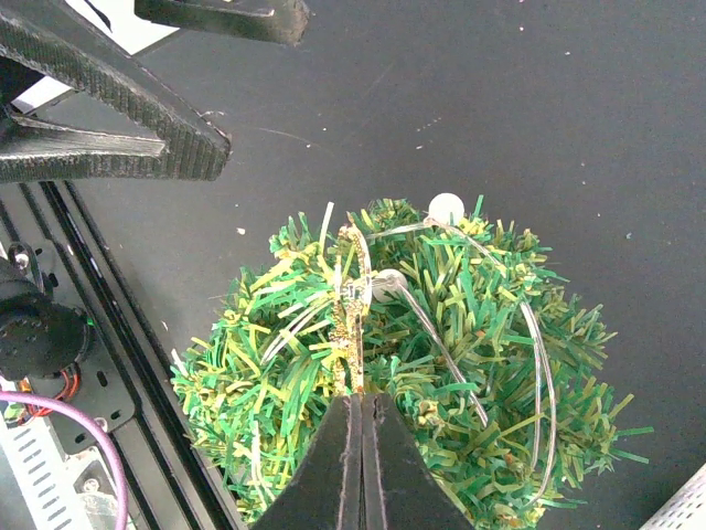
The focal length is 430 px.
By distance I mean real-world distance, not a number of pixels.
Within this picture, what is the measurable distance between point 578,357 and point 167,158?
0.624 feet

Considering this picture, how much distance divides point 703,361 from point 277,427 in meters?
0.419

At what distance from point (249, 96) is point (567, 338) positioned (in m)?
0.410

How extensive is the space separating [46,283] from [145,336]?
107 millimetres

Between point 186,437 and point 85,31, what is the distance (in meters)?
0.367

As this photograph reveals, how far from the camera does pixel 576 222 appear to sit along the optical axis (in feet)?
1.386

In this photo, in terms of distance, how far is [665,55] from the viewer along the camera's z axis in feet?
1.534

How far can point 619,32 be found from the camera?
47.8cm

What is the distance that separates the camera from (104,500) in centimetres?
36.5

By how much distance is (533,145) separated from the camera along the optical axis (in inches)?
17.54

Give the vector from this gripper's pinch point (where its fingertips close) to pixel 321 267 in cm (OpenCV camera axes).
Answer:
(-1.2, -3.3, 4.7)

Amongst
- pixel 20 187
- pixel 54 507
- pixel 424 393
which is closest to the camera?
pixel 424 393

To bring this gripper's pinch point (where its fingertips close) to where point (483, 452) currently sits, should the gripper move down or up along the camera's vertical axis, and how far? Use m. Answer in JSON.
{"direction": "down", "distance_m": 0.022}

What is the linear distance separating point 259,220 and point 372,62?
0.718ft

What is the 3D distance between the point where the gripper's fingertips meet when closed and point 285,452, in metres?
0.065

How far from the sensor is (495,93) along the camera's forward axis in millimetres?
463

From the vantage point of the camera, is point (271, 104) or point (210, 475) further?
point (271, 104)

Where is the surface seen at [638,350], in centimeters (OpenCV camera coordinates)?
(26.4, 7.7, 38.9)

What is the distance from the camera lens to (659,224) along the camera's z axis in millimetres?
419

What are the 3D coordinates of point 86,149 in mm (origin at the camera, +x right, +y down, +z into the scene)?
(-70, -31, 114)

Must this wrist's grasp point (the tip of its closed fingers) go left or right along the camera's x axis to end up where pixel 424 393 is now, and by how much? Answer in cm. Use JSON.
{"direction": "right", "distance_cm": 2.0}

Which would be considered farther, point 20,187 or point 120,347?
point 20,187

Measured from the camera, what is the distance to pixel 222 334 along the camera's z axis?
17.2 centimetres

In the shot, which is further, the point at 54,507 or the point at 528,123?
the point at 528,123

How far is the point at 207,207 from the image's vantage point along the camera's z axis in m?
0.440

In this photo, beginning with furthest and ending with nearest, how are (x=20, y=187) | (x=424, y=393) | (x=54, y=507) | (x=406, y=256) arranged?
(x=20, y=187) → (x=54, y=507) → (x=406, y=256) → (x=424, y=393)

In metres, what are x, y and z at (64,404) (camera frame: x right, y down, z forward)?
(-0.246, 0.120, 0.370)
